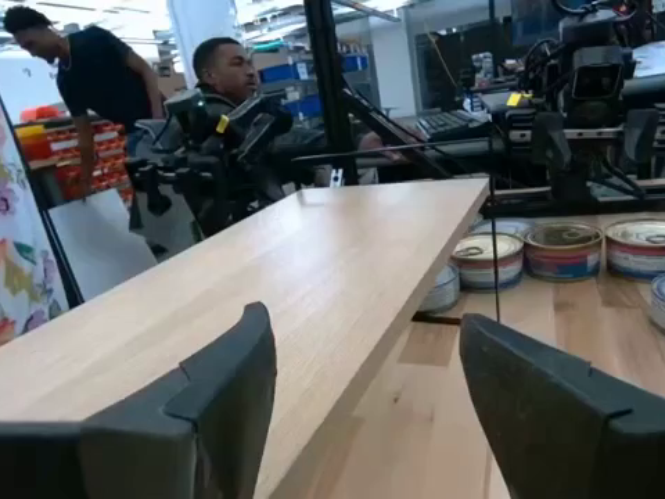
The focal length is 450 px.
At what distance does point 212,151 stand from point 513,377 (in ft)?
2.79

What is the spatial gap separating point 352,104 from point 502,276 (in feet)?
1.37

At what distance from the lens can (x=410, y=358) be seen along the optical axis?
394mm

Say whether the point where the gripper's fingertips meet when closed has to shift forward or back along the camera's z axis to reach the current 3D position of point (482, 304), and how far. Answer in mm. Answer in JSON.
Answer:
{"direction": "forward", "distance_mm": 346}

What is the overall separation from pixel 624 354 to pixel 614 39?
344 mm

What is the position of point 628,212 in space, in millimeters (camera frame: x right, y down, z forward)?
(412, -51, 623)

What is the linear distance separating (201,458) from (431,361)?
346 mm

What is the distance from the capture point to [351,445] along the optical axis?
1.027 ft

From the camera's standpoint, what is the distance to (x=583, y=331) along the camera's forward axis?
0.38 metres

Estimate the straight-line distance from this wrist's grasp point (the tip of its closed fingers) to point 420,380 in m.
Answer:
0.28

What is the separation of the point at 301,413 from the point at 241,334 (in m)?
0.08

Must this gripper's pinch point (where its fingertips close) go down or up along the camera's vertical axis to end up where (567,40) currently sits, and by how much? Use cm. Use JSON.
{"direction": "up", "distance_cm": 25.1}

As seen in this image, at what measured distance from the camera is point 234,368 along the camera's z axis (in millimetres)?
76

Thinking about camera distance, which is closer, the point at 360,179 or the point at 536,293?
the point at 536,293

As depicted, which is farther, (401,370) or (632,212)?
(632,212)

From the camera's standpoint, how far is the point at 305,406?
0.535 feet

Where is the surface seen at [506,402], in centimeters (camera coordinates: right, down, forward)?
(3.2, 2.8, 8.3)

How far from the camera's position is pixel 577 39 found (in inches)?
19.45

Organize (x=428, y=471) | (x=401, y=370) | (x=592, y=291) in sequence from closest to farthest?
(x=428, y=471) → (x=401, y=370) → (x=592, y=291)

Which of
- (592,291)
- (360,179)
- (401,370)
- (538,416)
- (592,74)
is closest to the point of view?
(538,416)

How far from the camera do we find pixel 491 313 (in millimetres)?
439

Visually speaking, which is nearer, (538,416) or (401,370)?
(538,416)

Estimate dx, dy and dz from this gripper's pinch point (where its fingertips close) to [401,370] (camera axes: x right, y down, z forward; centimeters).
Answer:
(4.8, 8.4, 27.3)

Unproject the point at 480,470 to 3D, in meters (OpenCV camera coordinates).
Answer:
(0.091, 0.136, 0.275)

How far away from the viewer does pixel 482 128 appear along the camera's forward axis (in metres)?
1.00

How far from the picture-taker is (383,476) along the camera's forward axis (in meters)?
0.28

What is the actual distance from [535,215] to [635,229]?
0.18m
